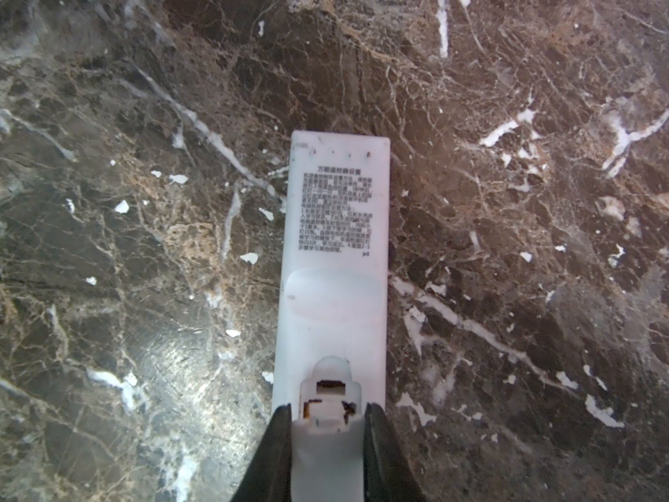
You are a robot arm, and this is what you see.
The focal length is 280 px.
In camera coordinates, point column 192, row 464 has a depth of 12 cm.
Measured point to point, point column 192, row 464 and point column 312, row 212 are 12 cm apart.
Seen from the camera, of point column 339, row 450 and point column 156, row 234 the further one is point column 156, row 234.
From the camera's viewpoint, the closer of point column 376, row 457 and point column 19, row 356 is point column 376, row 457.
